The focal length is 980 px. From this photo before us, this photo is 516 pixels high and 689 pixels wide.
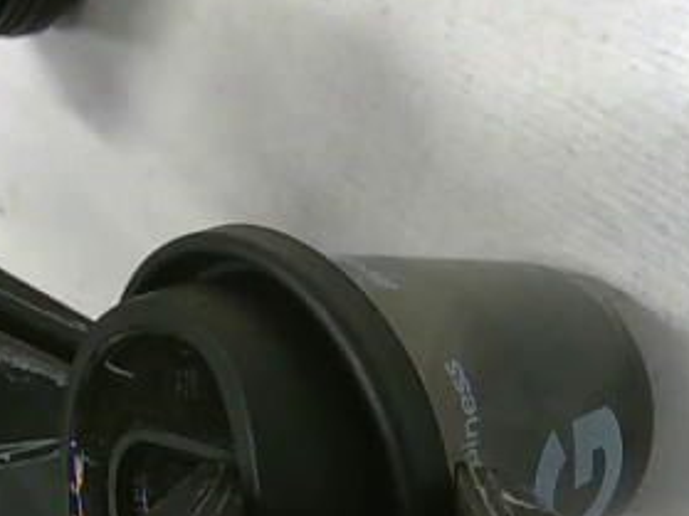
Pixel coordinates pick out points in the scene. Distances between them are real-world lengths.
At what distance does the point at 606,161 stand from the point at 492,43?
4.2 cm

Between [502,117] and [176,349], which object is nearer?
[176,349]

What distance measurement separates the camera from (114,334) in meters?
0.16

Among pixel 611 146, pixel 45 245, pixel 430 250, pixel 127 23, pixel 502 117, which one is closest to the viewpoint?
pixel 611 146

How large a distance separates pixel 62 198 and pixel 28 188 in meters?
0.03

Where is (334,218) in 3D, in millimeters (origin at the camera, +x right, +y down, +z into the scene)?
(-3, -11, 278)

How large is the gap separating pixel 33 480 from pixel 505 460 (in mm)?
337

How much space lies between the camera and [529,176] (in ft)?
0.75

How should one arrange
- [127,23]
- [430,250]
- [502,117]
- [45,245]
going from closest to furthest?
[502,117] → [430,250] → [127,23] → [45,245]

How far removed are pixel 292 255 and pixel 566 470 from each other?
0.233 ft

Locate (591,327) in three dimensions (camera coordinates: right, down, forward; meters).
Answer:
(0.051, 0.014, 0.200)

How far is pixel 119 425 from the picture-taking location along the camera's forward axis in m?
0.17

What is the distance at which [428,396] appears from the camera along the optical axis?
0.14m

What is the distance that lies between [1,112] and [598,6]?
0.977 feet

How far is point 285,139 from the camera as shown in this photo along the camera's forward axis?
0.953ft

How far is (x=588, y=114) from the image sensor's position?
0.21 meters

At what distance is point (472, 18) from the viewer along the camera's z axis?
0.772 ft

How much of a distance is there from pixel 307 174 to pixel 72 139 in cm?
14.0

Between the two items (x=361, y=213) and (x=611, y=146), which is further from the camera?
(x=361, y=213)

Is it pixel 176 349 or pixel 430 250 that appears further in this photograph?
pixel 430 250

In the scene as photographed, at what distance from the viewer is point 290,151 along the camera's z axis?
0.949ft

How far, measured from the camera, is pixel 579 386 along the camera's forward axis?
0.19 m

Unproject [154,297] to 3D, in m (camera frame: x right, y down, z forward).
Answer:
(-0.030, 0.006, 0.153)
